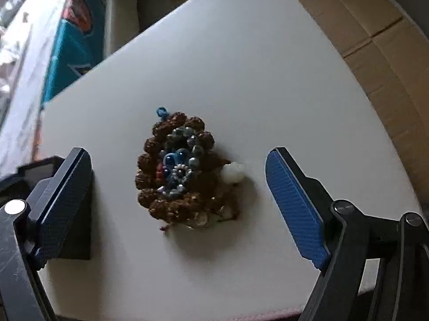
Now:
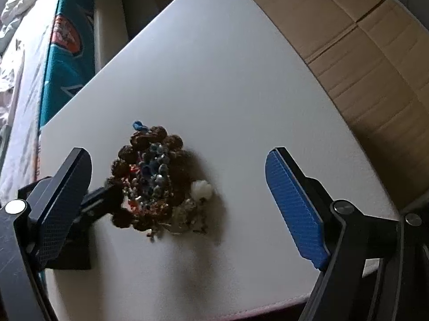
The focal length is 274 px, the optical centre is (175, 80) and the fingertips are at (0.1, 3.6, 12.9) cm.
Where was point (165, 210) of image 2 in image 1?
[196, 199]
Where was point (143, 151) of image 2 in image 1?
[170, 137]
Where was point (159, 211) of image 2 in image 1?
[191, 201]
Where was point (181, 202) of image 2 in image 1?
[210, 191]
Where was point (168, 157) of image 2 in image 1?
[198, 139]
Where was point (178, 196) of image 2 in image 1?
[208, 184]
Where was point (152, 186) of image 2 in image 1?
[176, 175]
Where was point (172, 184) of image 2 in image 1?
[202, 169]
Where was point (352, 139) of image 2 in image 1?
[389, 142]
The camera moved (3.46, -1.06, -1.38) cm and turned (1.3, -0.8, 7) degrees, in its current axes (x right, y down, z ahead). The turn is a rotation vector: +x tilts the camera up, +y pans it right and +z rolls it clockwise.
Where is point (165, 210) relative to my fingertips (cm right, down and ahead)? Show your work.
Same point in image 1: (196, 199)
Lens distortion: too large to triangulate
Depth by eye ≈ 20.4 cm
Right of the camera ≈ -0.8 cm
Down from the camera ≈ 10.6 cm
From the fingertips = (right, down, depth) − fingertips = (-0.8, 10.6, 20.4) − (0.1, 3.6, 12.9) = (-0.9, 7.0, 7.5) cm
Between the fingers? no
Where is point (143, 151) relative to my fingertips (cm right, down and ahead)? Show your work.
Same point in image 1: (170, 137)
Lens distortion: small
With the camera's turn undone = (170, 137) rotated by (-1.3, 0.8, -7) degrees = (181, 143)
Shift in x = 181 − 143 = 38 px
Pixels from centre = 181 − 175 = 6 px
Depth = (focal length × move right − pixels from centre × move ahead) ÷ shift = (274 × 3.46 − 6 × (-1.38)) ÷ 38 = (948.04 − (-8.28)) ÷ 38 = 956.32 ÷ 38 = 25.2 cm
Right of the camera ≈ -3.0 cm
Down from the camera ≈ 6.7 cm
From the fingertips = (right, down, depth) − fingertips = (-3.0, 6.7, 25.2) − (0.1, 3.6, 12.9) = (-3.1, 3.1, 12.3) cm
Between the fingers? no
